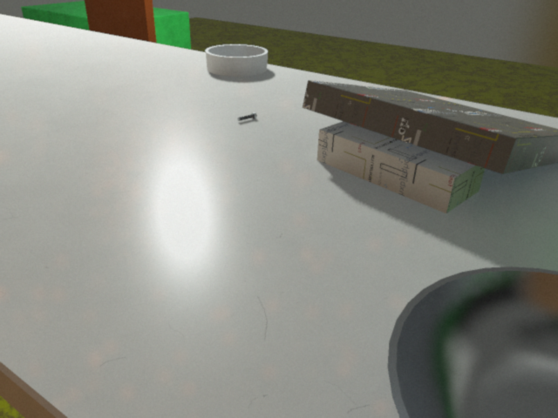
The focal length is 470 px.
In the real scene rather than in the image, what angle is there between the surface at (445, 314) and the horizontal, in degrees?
about 57°
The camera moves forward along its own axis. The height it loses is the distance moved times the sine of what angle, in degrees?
about 30°
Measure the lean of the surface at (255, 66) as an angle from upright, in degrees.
about 3°
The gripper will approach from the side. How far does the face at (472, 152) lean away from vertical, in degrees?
about 13°
